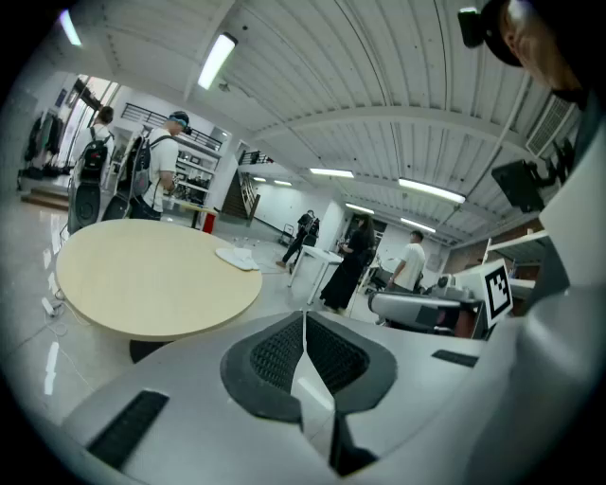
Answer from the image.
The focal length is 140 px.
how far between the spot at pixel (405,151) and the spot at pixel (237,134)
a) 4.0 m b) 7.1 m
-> a
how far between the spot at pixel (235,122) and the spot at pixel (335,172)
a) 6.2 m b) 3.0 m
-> b
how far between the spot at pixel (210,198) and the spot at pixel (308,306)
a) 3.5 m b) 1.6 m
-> a
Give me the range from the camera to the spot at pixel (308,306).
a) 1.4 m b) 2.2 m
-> b
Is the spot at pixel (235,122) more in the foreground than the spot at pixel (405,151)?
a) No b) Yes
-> a
